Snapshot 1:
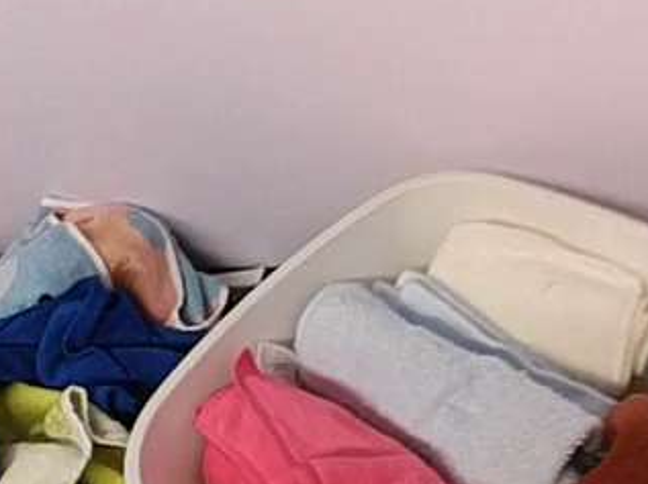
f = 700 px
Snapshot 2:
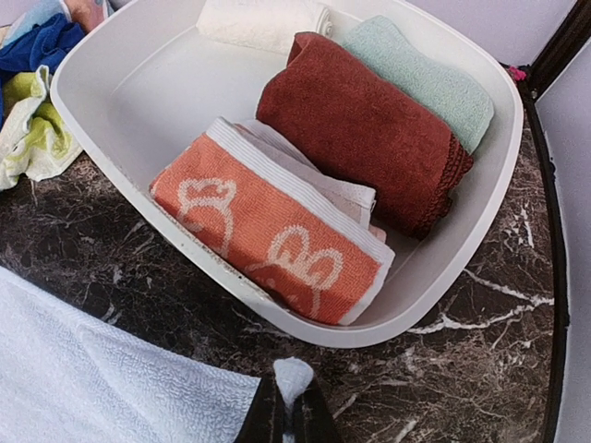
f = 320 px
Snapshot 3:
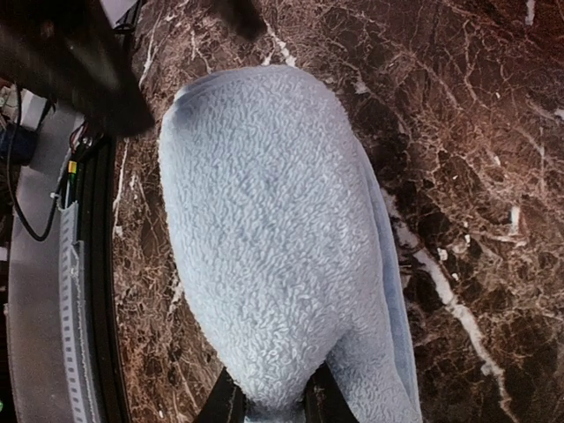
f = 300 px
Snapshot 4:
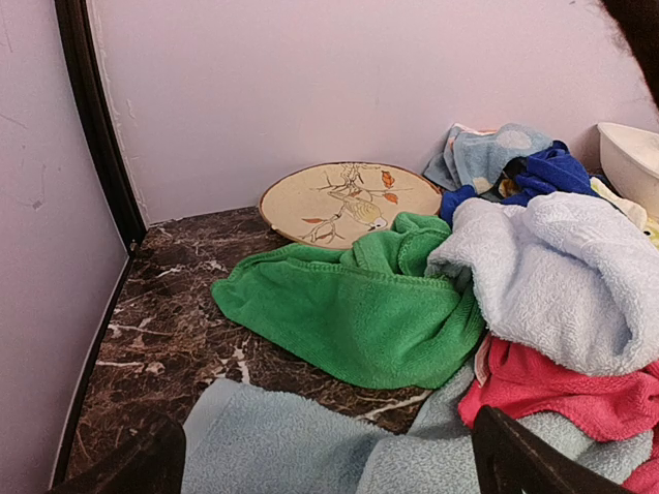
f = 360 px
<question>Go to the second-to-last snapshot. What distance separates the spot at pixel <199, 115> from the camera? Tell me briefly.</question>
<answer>Estimated at 8.4 cm.</answer>
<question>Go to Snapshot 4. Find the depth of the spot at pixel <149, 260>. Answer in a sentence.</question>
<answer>Its depth is about 35.3 cm.</answer>
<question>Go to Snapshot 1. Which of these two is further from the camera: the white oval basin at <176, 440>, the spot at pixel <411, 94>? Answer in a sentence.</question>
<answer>The spot at pixel <411, 94> is further away.</answer>
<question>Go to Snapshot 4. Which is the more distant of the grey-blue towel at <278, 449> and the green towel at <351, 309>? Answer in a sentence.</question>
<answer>That's the green towel.</answer>
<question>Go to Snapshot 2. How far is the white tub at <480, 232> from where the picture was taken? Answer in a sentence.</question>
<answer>Its depth is about 15.8 cm.</answer>
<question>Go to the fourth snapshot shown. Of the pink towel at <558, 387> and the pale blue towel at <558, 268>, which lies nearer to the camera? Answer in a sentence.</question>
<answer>I'd say the pink towel.</answer>
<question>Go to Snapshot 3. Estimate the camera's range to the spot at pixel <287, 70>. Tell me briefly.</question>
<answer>Approximately 8.8 cm.</answer>
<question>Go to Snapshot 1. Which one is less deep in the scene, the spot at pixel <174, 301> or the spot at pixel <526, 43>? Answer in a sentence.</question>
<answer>I'd say the spot at pixel <526, 43>.</answer>
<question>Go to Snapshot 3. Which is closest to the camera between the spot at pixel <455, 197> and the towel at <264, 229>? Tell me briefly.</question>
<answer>Closer: the towel at <264, 229></answer>
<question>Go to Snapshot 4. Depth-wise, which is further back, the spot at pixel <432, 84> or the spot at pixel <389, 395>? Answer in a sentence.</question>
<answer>The spot at pixel <432, 84> is the farther one.</answer>
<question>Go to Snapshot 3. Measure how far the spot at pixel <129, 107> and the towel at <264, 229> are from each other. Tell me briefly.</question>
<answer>Best guess: 4.5 cm.</answer>
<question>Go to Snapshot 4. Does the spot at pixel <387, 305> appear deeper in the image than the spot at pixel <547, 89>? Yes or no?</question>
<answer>No</answer>
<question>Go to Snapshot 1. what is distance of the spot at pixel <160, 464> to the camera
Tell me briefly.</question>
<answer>Estimated at 32.7 cm.</answer>
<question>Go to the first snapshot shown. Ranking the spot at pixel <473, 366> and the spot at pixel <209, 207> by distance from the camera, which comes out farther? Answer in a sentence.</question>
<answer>The more distant is the spot at pixel <209, 207>.</answer>
